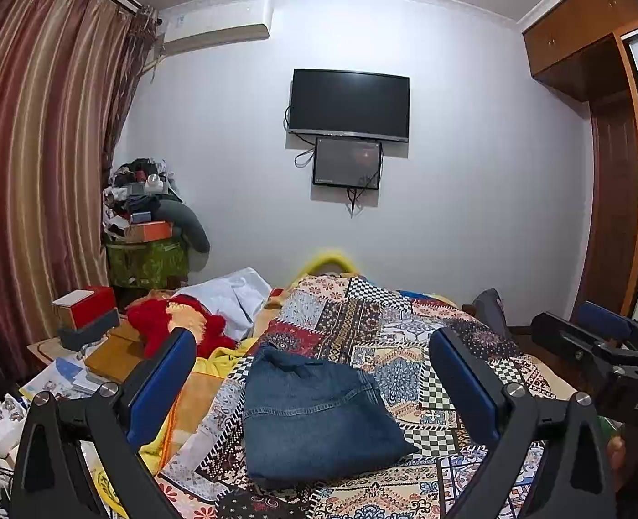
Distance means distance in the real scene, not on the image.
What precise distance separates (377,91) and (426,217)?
0.857 meters

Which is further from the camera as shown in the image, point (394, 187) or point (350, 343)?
point (394, 187)

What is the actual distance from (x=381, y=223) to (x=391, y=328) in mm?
1089

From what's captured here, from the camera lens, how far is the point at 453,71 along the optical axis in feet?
4.721

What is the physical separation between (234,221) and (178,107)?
98.1 centimetres

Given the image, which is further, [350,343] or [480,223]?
[480,223]

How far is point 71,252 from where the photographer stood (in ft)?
3.894

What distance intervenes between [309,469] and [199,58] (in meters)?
2.342

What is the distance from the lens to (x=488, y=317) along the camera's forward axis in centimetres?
159.2

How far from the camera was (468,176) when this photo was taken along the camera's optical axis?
63.48 inches

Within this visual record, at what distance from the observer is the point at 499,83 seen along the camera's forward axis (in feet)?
4.635

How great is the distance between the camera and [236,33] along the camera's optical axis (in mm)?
1430

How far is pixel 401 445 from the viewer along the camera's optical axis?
0.331 metres

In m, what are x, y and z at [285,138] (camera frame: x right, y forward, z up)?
(-0.210, 1.665, 0.770)

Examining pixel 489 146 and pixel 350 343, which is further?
pixel 489 146

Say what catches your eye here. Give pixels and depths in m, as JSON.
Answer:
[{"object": "TV", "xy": [350, 105], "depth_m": 1.520}]

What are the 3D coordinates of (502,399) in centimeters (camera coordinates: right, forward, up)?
(5.9, 6.7, -4.5)

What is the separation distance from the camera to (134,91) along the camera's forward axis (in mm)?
1568
